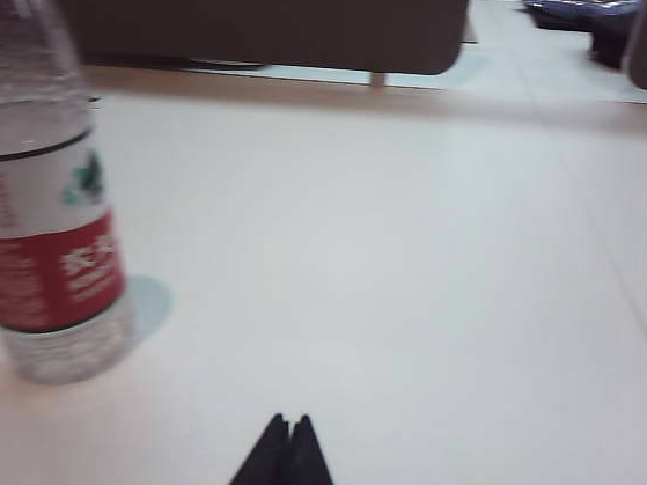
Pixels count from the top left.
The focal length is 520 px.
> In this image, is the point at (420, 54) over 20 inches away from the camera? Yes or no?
yes
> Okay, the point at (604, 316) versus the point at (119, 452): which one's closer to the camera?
the point at (119, 452)
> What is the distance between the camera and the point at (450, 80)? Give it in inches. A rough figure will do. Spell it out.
twenty-nine inches
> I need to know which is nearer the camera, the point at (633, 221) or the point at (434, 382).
the point at (434, 382)
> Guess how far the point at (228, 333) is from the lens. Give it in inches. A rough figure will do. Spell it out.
twelve inches
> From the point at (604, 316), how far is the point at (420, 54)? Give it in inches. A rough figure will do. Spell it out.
seventeen inches
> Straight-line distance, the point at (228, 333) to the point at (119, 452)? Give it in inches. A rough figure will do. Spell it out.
three inches
